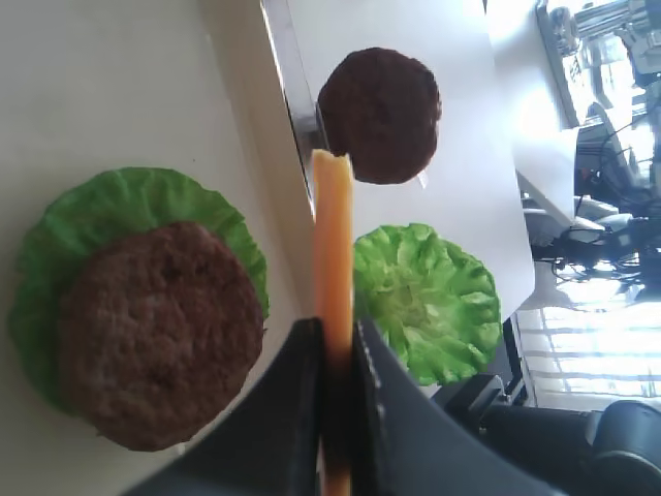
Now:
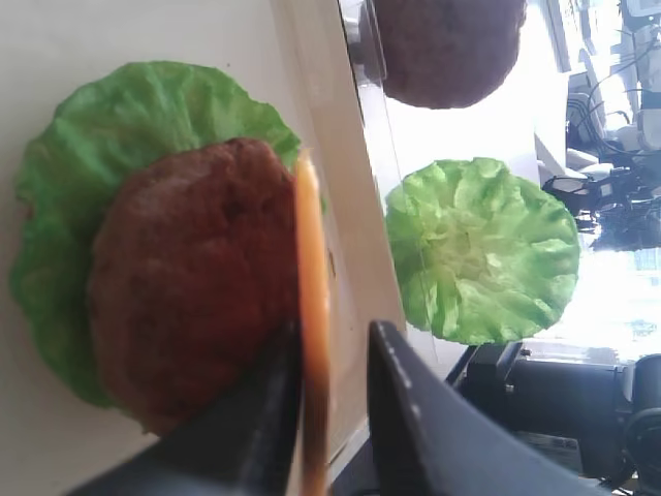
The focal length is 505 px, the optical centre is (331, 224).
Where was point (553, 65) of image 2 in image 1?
[555, 123]
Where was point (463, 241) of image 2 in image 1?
[406, 293]
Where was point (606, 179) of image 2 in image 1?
[624, 229]
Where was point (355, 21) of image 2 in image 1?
[311, 114]
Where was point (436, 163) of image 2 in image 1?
[381, 228]
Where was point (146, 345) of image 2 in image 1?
[93, 369]
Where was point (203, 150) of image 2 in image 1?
[149, 232]
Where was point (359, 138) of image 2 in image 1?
[307, 210]
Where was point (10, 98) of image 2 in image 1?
[21, 198]
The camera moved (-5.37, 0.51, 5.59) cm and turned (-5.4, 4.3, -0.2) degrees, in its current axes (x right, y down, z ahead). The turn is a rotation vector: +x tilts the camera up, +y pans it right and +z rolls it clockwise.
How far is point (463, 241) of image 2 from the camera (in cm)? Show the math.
Match in image 1: (406, 293)
Lens distortion: small
Without the rotation = (406, 293) rotated by (5.4, -4.3, 0.2) degrees = (367, 245)
Disparity in x = 367 - 463 = -96 px
Pixels from centre = 367 - 331 = 36 px
Depth = (focal length · move right - pixels from centre · move ahead) / disparity = (505 · (-5.37) - 36 · 5.59) / (-96) = (-2711.85 - 201.24) / (-96) = -2913.09 / (-96) = 30.3 cm
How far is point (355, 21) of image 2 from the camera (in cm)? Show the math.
Match in image 1: (311, 114)
Lens distortion: small
Without the rotation = (311, 114) rotated by (5.4, -4.3, 0.2) degrees = (272, 62)
Disparity in x = 272 - 355 = -83 px
Pixels from centre = 272 - 331 = -59 px
Depth = (focal length · move right - pixels from centre · move ahead) / disparity = (505 · (-5.37) - (-59) · 5.59) / (-83) = (-2711.85 - (-329.81)) / (-83) = -2382.04 / (-83) = 28.7 cm
